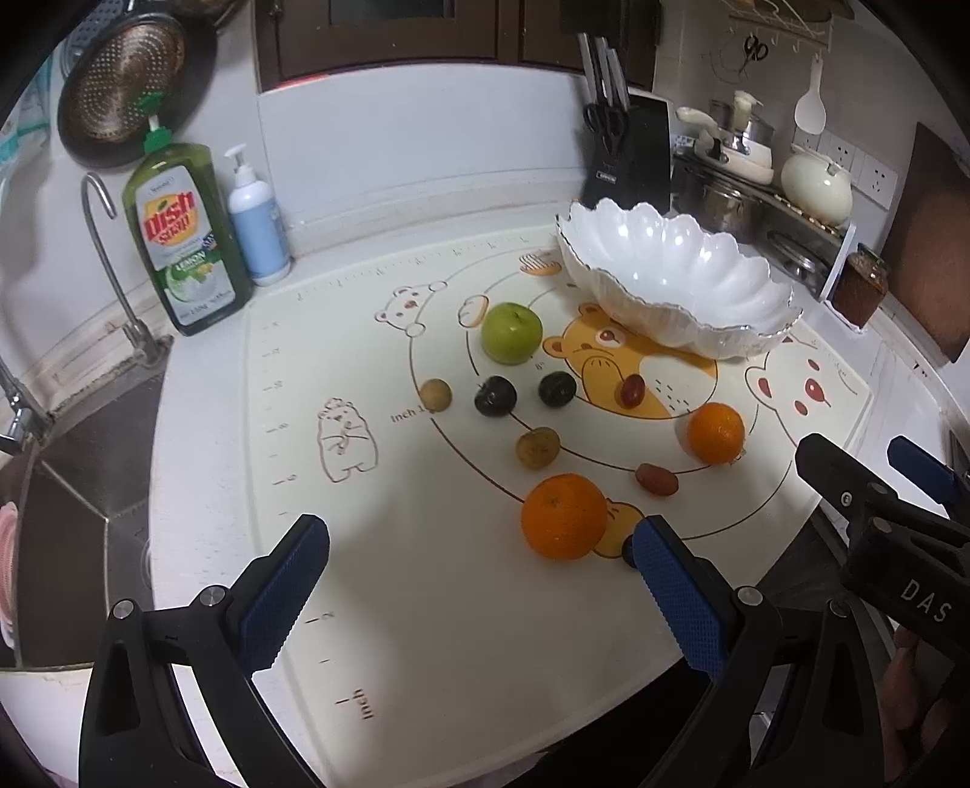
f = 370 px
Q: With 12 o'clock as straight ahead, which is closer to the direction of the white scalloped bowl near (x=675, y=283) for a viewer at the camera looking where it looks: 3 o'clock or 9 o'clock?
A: 3 o'clock.
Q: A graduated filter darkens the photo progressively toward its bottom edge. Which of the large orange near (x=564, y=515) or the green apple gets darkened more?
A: The large orange.
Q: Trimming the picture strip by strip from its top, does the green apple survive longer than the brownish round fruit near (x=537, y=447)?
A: No.
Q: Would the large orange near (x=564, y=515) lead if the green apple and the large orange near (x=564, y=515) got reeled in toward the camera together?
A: Yes.
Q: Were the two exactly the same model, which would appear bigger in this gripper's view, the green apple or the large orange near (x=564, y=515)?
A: The large orange.
